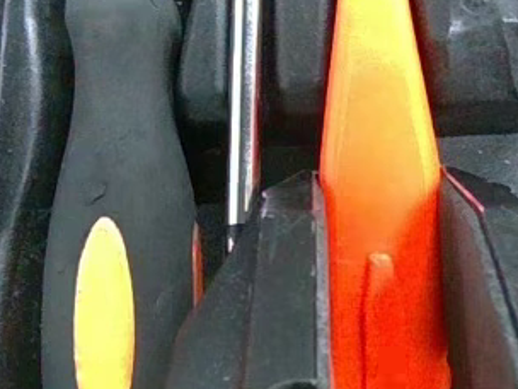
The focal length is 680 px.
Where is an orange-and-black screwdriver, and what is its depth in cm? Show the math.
Location: (379, 159)
Endpoints: (320, 163), (436, 159)
Size in pixels = sqrt((436 - 320)^2 + (163 - 159)^2) = 116 px
Actual size ≈ 1.5 cm
Depth = focal length * actual size / size in pixels = 680 * 1.5 / 116 = 8.8 cm
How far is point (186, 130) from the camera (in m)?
0.101
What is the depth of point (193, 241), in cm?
9.2
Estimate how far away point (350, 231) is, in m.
0.087
